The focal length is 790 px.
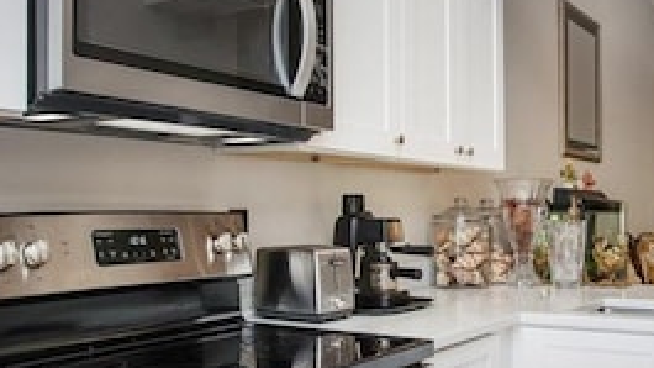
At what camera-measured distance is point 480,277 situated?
280 cm

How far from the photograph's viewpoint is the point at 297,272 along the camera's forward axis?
6.48ft

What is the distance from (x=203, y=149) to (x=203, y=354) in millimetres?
581

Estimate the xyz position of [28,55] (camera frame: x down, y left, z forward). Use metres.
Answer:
(-0.20, 0.46, 1.31)

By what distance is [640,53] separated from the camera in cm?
576

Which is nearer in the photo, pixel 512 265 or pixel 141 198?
pixel 141 198

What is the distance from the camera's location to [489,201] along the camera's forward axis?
10.4ft

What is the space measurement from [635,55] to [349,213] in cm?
414

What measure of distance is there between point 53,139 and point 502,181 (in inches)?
69.9

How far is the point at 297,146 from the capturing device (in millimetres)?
1926

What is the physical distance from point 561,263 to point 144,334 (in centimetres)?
158

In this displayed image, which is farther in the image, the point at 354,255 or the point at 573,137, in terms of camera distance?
the point at 573,137

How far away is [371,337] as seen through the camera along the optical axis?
1.72 meters

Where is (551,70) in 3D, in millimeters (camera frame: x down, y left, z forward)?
(-609, -1212, 4162)

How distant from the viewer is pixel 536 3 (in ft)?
13.2

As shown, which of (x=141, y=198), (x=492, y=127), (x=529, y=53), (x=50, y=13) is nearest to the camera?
(x=50, y=13)

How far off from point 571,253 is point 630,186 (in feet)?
9.93

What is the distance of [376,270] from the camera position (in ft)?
7.22

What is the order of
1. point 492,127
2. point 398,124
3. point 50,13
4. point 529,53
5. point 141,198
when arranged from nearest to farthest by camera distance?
point 50,13 < point 141,198 < point 398,124 < point 492,127 < point 529,53

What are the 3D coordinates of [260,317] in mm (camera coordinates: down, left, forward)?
(341, 163, 2036)

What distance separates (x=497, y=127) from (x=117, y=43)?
163cm

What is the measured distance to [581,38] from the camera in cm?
454

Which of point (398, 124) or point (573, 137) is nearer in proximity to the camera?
point (398, 124)
